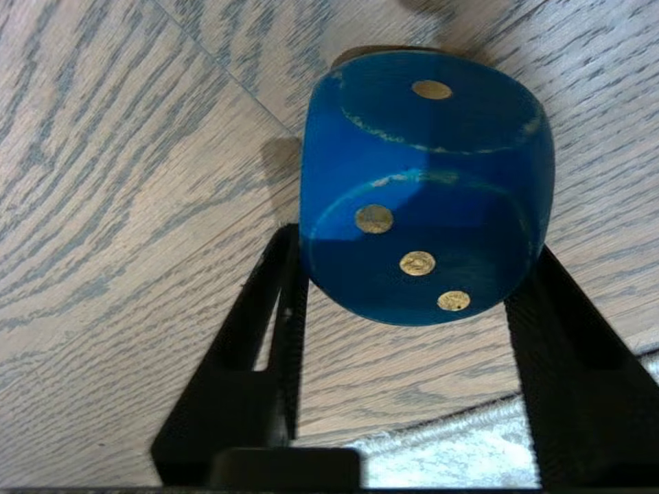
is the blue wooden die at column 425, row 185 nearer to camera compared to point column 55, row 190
yes
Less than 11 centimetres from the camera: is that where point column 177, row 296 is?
no
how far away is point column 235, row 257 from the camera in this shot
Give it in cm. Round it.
17 centimetres
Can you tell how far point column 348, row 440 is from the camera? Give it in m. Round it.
0.28 metres
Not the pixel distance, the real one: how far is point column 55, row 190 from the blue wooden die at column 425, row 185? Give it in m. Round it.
0.12 metres
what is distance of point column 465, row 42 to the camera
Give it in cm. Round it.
10 centimetres
